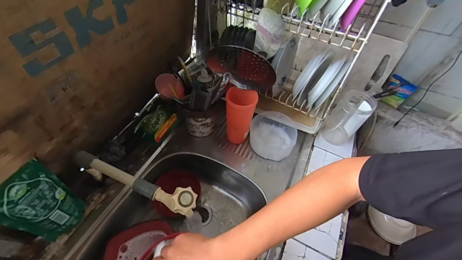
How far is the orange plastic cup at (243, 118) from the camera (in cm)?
61.4
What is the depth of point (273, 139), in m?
0.629
